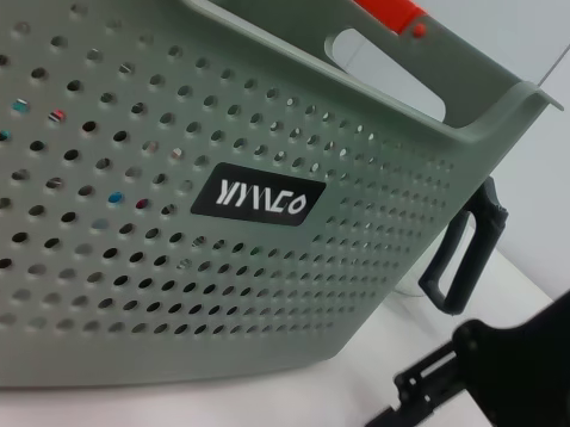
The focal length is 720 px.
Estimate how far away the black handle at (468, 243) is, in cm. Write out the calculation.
Physical size ≈ 9.6 cm
Edge pixels: (435, 305), (495, 195)
Size in pixels = sqrt((495 - 435)^2 + (305 - 195)^2) = 125 px
Depth = focal length * physical size / size in pixels = 720 * 9.6 / 125 = 55.3 cm
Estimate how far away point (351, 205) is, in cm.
30.5
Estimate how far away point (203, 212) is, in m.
0.249
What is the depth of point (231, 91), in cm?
22.4
